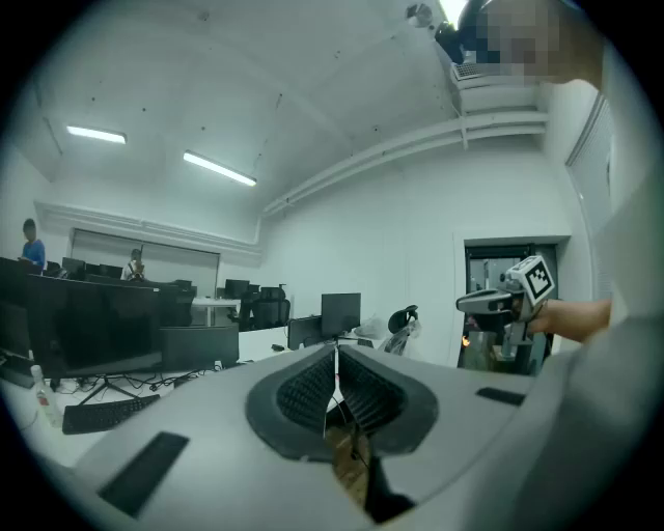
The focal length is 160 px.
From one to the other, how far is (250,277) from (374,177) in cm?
366.1

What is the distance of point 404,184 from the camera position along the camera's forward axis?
5.861 ft

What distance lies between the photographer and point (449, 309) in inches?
51.68

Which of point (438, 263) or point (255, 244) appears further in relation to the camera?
point (255, 244)

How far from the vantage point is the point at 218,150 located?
2.053 metres

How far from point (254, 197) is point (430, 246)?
398.4 centimetres

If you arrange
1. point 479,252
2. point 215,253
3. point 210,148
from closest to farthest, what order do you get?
point 479,252 → point 210,148 → point 215,253

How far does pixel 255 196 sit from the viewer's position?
349.7cm

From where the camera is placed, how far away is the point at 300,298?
9.111ft

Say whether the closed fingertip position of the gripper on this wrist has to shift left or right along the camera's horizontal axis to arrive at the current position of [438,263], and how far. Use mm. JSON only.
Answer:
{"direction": "right", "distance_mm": 1062}

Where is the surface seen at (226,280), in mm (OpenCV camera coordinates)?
(-2444, 322, 3108)

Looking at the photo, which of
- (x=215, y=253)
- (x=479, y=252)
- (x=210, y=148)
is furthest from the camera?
(x=215, y=253)

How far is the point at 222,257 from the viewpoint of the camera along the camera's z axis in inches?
130.75

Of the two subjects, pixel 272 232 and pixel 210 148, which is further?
pixel 272 232

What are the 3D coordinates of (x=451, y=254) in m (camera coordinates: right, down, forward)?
(1.181, -0.119, 1.368)

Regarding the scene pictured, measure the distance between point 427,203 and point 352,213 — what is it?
3.499 ft

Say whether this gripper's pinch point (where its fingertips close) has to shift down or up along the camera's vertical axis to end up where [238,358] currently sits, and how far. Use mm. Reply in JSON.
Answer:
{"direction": "down", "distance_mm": 537}

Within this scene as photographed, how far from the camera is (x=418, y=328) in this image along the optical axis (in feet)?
3.019

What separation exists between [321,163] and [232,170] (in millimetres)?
1510

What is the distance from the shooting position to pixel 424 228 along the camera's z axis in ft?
5.190

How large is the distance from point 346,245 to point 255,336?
5.378ft

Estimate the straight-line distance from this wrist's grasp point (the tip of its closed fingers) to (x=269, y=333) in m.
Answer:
1.680

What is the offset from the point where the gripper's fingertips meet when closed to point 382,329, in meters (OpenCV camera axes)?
(0.478, 0.598, 1.401)

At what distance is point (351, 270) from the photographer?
2.153 m

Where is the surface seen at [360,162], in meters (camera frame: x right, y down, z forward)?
(0.351, -1.441, 1.913)

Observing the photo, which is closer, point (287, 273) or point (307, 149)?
point (307, 149)

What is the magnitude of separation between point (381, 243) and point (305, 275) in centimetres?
147.4
